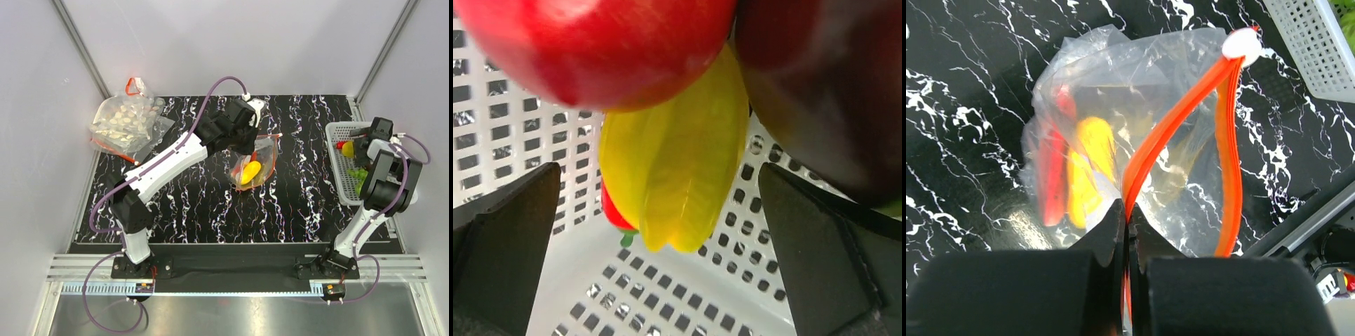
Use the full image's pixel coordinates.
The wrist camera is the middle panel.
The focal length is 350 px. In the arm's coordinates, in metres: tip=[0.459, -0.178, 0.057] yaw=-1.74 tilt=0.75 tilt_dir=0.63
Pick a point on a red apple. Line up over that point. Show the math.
Red apple: pixel (598, 0)
Going straight down, the gripper lands at: (659, 172)
Gap right in the image ≈ 0.013 m (measured in the arm's xy plane; from this camera angle, the point appears left of the landing spot)
Gap up in the image ≈ 0.070 m
Image right, in the arm's axes = (cos(yaw), sin(yaw)) = (cos(-1.74), sin(-1.74)) = (-0.168, -0.986)
Image up, in the arm's axes = (-sin(yaw), cos(yaw)) = (0.986, -0.168)
Move = gap right × image right + gap up × image up = 0.013 × (-0.168, -0.986) + 0.070 × (0.986, -0.168) = (0.067, -0.025) m
Target = tip + move = (0.459, -0.178) + (0.067, -0.025) = (0.526, -0.203) m
Length of the move = √(0.067² + (-0.025)²) = 0.072 m
Lined up before the move (within 0.02 m)? 0.072 ≥ 0.02, so no
